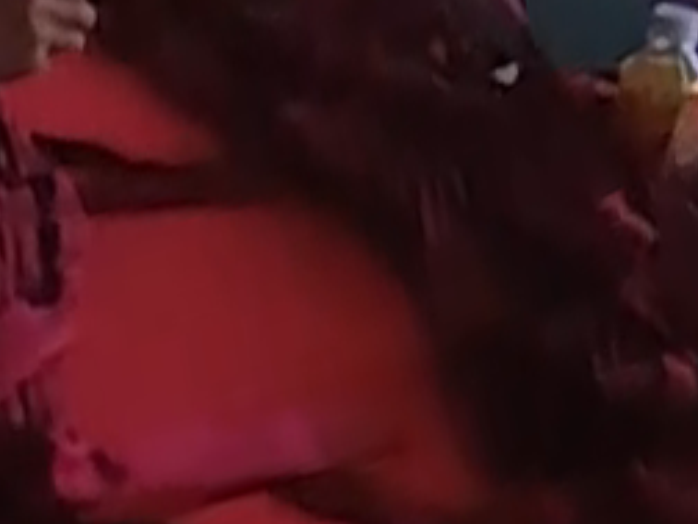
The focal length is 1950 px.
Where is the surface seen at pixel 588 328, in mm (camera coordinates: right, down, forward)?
(114, 32, 955)

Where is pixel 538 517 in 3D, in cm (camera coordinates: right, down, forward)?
(7.8, 10.6, 82.3)

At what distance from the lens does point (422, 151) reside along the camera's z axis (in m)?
1.235

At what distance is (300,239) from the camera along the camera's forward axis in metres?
1.136

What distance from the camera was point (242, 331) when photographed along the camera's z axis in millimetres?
1065

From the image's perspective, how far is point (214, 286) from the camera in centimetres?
109.3

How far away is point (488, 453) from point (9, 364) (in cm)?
22.7

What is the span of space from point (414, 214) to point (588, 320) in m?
0.212

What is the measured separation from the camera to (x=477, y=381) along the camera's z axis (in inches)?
36.93

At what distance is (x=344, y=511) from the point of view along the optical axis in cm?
83.7

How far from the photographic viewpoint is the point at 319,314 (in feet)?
3.574

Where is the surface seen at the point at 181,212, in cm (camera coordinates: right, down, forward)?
(-9.8, -2.9, 113.8)

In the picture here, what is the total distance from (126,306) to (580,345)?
9.69 inches

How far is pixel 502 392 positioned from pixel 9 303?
239mm

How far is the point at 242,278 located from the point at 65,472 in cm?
33.9

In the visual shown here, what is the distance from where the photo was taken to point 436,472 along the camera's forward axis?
3.066 feet

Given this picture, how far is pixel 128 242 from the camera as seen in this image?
1.101 meters
